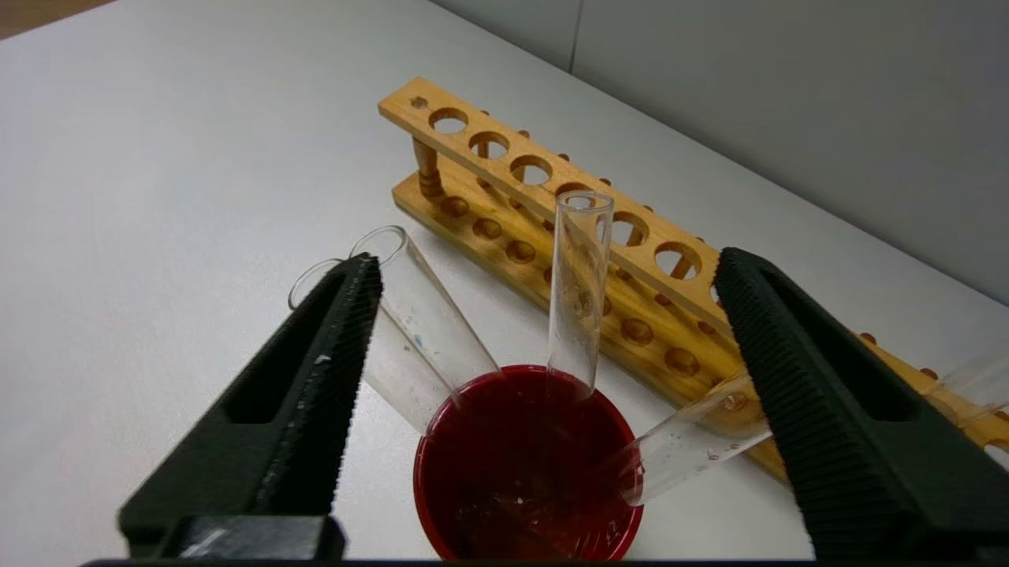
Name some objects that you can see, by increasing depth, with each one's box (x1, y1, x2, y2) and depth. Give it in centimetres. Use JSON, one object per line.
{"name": "clear glass test tube", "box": [592, 372, 772, 506], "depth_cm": 14.5}
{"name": "clear glass test tube", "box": [547, 191, 614, 397], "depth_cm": 15.2}
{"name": "red cup", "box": [414, 365, 642, 561], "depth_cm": 20.6}
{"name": "wooden test tube rack", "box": [378, 78, 1009, 448], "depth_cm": 36.0}

